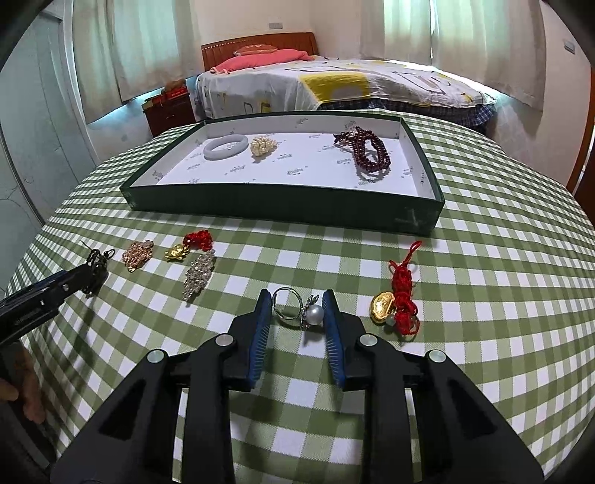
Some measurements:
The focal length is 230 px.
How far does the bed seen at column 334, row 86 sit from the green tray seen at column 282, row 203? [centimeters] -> 52.4 cm
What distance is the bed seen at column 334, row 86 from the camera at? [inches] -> 20.1 in
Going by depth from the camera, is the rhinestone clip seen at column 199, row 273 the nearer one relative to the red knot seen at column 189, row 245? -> Yes
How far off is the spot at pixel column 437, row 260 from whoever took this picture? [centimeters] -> 14.8 cm
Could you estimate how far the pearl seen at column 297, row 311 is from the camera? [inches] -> 5.3 in
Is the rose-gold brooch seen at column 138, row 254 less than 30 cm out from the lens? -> Yes
